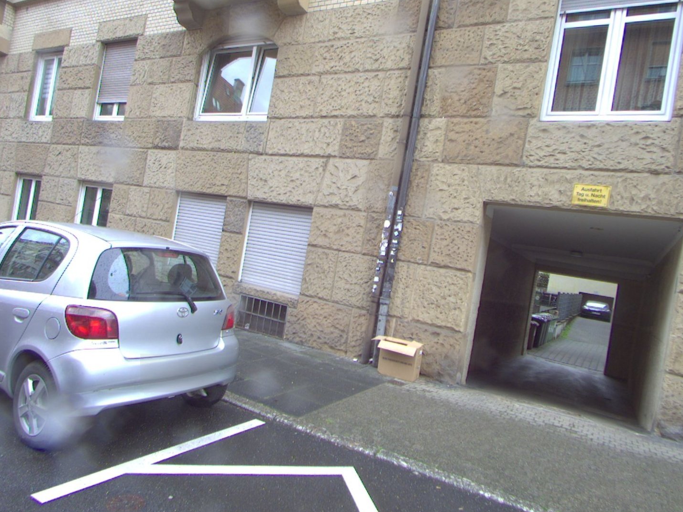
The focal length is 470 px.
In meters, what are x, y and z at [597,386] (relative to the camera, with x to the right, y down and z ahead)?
(5.80, 2.86, 10.73)

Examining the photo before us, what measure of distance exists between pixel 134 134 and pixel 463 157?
717 cm

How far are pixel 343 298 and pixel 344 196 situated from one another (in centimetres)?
150

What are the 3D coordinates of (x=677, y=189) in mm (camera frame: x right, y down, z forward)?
(3657, -698, 5164)

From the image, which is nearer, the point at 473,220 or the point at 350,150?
the point at 473,220

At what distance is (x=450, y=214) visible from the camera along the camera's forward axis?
6.41 meters

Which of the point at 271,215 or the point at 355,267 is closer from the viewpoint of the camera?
the point at 355,267

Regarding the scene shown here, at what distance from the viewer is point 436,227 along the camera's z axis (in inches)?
256

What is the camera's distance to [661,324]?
644cm

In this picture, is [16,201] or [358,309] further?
[16,201]

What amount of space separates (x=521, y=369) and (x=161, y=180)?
9.17 meters

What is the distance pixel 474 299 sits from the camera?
6451 mm

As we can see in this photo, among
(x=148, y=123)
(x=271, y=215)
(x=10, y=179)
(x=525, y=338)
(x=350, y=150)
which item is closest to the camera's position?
(x=350, y=150)

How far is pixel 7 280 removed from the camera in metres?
3.69

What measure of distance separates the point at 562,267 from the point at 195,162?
35.9ft

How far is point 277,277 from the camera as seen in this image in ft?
26.0

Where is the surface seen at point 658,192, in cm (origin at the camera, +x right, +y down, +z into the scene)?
(351, -68, 525)

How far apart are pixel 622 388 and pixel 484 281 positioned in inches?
281

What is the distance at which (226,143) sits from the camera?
8613 mm

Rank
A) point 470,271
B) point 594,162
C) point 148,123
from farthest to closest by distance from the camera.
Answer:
point 148,123 → point 470,271 → point 594,162

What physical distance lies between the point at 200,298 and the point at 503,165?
4.24m

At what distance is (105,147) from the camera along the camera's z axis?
34.5ft

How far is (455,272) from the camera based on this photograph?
248 inches
